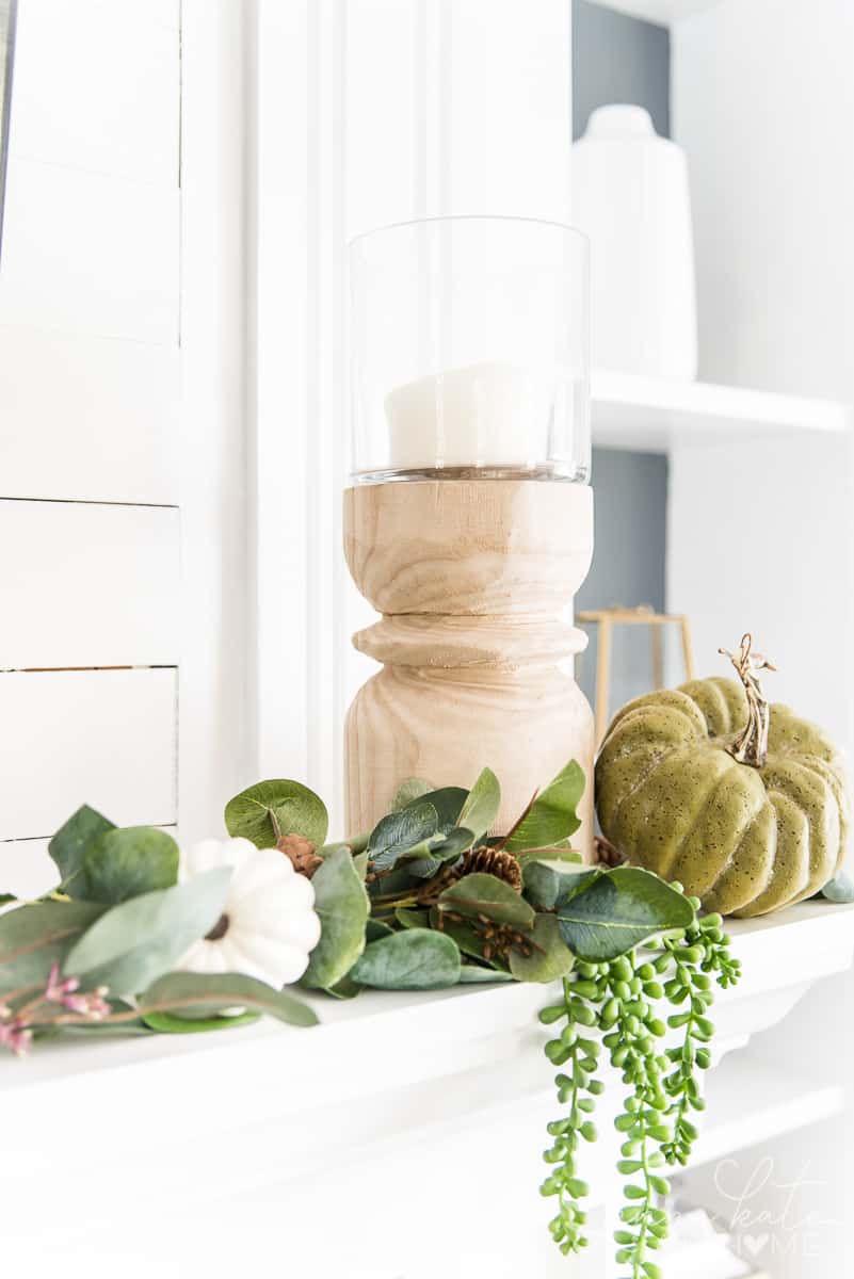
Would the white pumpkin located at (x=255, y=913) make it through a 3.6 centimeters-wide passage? No.
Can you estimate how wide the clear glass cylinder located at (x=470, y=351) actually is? 11.4 centimeters.
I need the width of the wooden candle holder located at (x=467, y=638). 10.9 centimeters.
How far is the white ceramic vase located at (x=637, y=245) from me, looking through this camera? 133.1 centimeters.
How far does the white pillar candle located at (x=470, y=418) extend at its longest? 7.8 centimeters.
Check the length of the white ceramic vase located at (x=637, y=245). 20.1 centimeters.
